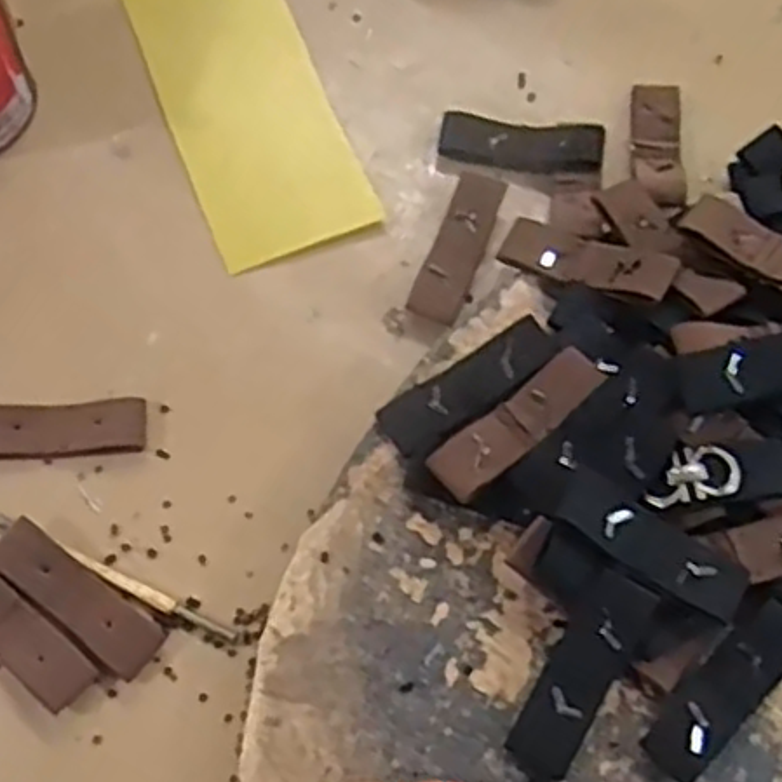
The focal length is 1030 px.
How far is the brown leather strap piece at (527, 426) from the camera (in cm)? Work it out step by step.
Edges: (441, 484), (592, 362)
True span ≈ 6.3 cm
Span in the image = √((592 - 441)² + (484 - 362)²) = 194 px
Distance from the camera = focal length · true span / span in the image = 1030 · 6.3 / 194 = 33.4 cm
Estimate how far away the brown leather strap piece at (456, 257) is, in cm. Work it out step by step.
Edges: (489, 176), (427, 320)
True span ≈ 5.9 cm
Span in the image = √((489 - 427)² + (320 - 176)²) = 157 px
Distance from the camera = focal length · true span / span in the image = 1030 · 5.9 / 157 = 38.7 cm
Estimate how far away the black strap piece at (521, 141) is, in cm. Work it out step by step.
Edges: (438, 137), (603, 153)
True span ≈ 6.6 cm
Span in the image = √((603 - 438)² + (153 - 137)²) = 166 px
Distance from the camera = focal length · true span / span in the image = 1030 · 6.6 / 166 = 41.0 cm
